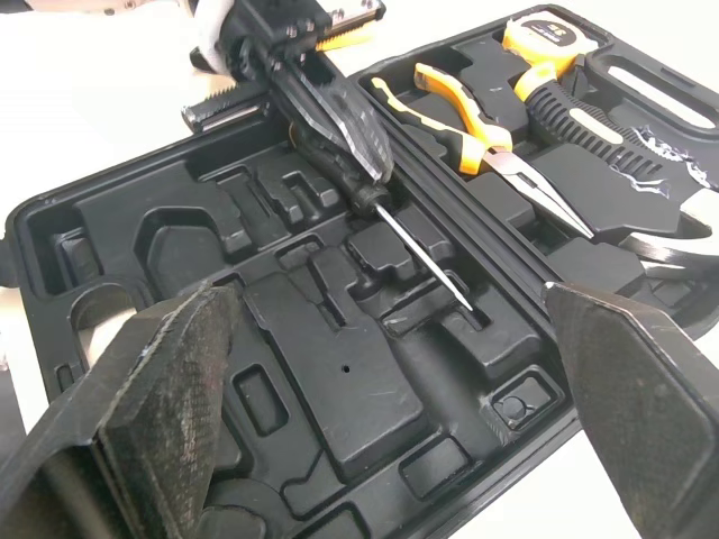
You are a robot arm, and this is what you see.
What's nearer the camera in this picture, pixel column 685, row 311 or pixel column 118, row 188?
Answer: pixel column 685, row 311
The black-handled screwdriver @ column 421, row 256 is how far from the camera?
Answer: 204mm
Has pixel column 531, row 54 got more than 380mm of space between it and the camera? Answer yes or no.
Answer: no
Work out how far pixel column 531, row 54 is from the black-handled screwdriver @ column 421, row 256.
Answer: 171mm
